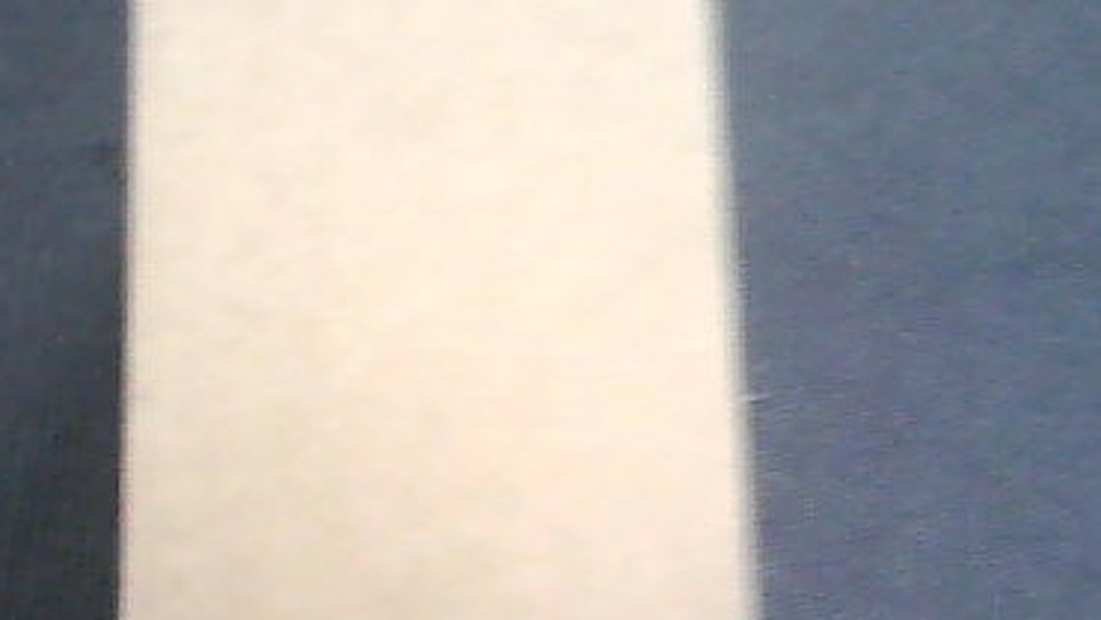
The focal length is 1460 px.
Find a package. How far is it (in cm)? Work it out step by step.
Position in the image: (434, 550)
Edge pixels: (123, 545), (749, 545)
Span in pixels = 749 - 123 = 626 px
Actual span ~ 5.3 cm
Depth = focal length * actual span / span in pixels = 1460 * 5.3 / 626 = 12.4 cm
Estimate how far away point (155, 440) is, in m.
0.125
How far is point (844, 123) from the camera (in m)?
0.303
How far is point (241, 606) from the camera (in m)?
0.122
